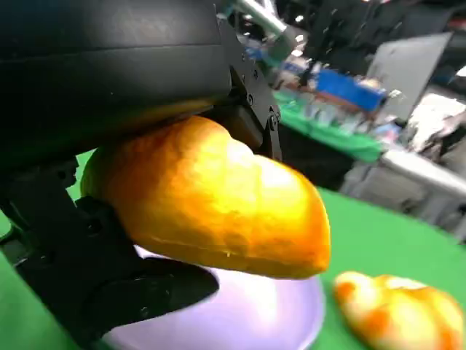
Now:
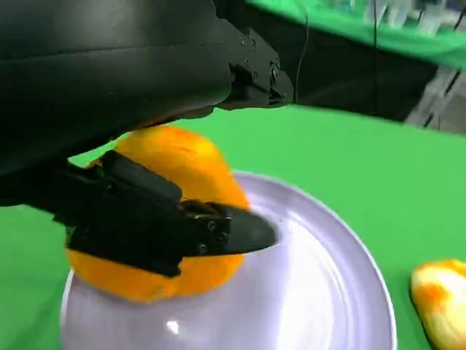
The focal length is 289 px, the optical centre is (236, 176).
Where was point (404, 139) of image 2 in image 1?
[329, 201]
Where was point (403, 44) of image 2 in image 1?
[329, 139]
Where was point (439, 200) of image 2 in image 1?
[353, 242]
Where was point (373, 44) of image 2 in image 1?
[307, 135]
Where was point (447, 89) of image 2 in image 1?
[362, 179]
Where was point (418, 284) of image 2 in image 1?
[336, 284]
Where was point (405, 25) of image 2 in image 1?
[331, 125]
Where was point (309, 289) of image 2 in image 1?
[255, 281]
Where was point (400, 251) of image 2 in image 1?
[324, 269]
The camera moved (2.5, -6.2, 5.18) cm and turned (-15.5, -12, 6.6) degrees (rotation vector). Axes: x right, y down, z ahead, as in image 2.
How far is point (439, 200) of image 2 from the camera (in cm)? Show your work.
In image 1: (353, 242)
Lens distortion: small
Corrected for the turn = (353, 242) rotated by (15.5, 12, -6.6) degrees = (431, 147)
Disparity in y = 147 - 200 = -53 px
Pixels from centre = 147 - 176 = -29 px
Depth = (focal length * move down - pixels from centre * move ahead) / disparity = (289 * (-6.2) - (-29) * 5.18) / (-53) = (-1791.8 - (-150.22)) / (-53) = -1641.58 / (-53) = 31.0 cm
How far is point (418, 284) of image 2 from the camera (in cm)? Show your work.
In image 1: (336, 284)
Lens distortion: small
Corrected for the turn = (336, 284) rotated by (15.5, 12, -6.6) degrees = (410, 192)
Disparity in y = 192 - 284 = -92 px
Pixels from centre = 192 - 176 = 16 px
Depth = (focal length * move down - pixels from centre * move ahead) / disparity = (289 * (-6.2) - 16 * 5.18) / (-92) = (-1791.8 - 82.88) / (-92) = -1874.68 / (-92) = 20.4 cm
